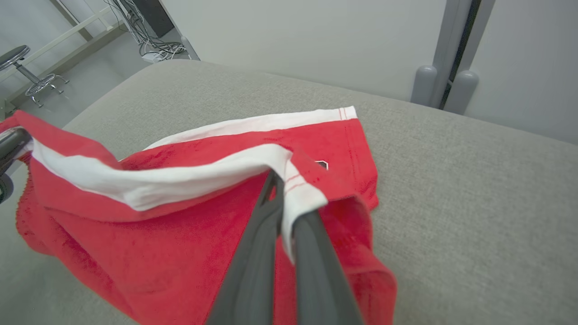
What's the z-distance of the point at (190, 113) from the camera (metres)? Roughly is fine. Estimated at 0.33 metres.
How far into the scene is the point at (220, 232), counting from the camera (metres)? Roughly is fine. Maybe 0.17 metres.
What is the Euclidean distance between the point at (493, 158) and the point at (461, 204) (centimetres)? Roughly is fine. Roughly 6 centimetres.
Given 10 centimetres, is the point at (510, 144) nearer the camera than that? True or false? false
